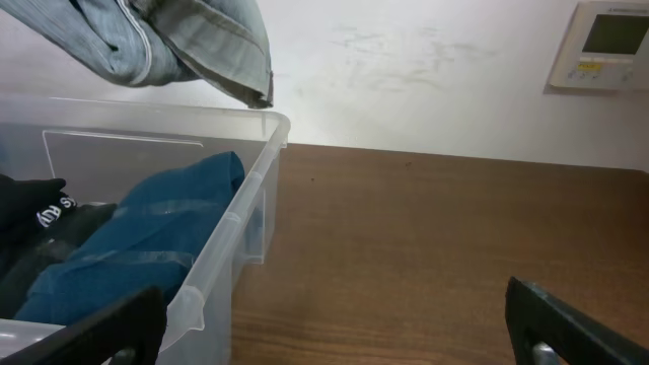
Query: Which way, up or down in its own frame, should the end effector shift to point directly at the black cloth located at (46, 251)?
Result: Down.
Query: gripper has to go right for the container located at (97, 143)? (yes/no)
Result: No.
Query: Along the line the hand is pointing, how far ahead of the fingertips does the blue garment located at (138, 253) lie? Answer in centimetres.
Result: 13.1 centimetres.
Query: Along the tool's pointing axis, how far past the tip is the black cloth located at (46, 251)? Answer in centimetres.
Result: 15.7 centimetres.
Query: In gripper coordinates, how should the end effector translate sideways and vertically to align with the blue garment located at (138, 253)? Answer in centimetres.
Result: 14.0 centimetres left; 8.3 centimetres down.
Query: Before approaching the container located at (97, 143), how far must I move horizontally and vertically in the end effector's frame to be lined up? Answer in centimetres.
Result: 26.1 centimetres left; 4.6 centimetres down.
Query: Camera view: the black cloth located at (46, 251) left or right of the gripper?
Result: Left.
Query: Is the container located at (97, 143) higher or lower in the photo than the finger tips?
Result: Higher.
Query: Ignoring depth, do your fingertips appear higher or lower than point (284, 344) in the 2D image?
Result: Higher.
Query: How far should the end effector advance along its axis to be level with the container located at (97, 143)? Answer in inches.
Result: 11.3 inches.
